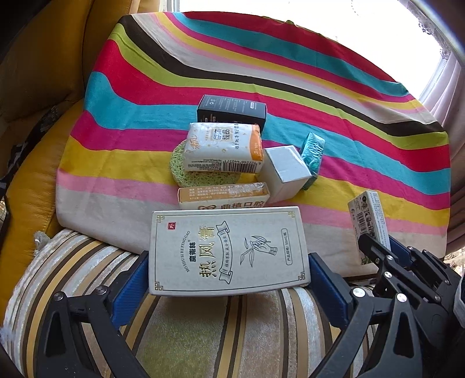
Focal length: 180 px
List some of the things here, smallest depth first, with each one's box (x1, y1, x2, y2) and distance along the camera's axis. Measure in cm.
green sponge: [170, 140, 241, 187]; 17.3 cm
teal wrapped box: [300, 132, 326, 190]; 18.4 cm
black box: [197, 94, 267, 133]; 19.1 cm

